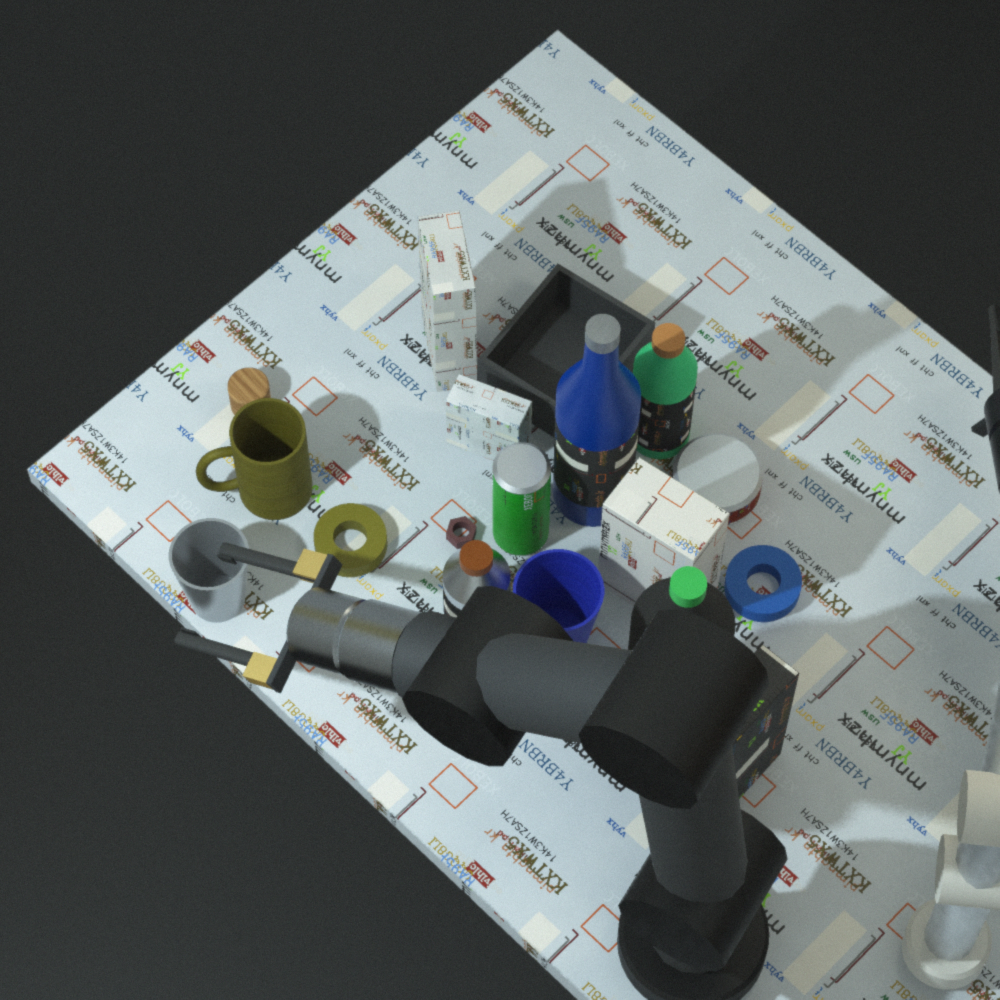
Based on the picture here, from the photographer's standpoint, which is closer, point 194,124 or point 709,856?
point 709,856

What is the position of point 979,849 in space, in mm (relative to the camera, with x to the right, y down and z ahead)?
(376, 274, 2229)

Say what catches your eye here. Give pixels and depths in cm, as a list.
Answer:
- nut (457,525): 267.4 cm
- box (485,418): 264.5 cm

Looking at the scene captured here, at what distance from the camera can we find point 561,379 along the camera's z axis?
2.534 m

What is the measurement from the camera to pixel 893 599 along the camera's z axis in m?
2.646

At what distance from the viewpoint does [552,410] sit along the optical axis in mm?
2681

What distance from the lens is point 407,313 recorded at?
2.789m

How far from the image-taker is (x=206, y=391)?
2748mm

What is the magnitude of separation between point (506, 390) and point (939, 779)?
0.549 m

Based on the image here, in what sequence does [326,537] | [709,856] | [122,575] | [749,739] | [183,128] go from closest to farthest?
1. [709,856]
2. [749,739]
3. [326,537]
4. [122,575]
5. [183,128]

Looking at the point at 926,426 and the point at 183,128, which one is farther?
the point at 183,128

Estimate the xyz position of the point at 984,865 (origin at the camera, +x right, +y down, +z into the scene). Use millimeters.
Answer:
(384, 289, 2248)

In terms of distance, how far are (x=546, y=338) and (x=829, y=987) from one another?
697mm

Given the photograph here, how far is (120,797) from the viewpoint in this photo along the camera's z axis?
3344 millimetres

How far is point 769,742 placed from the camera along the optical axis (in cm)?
250.0

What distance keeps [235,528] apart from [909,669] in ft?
2.072

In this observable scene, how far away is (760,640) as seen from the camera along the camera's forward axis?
2.627 metres

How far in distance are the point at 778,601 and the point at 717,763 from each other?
0.577 meters
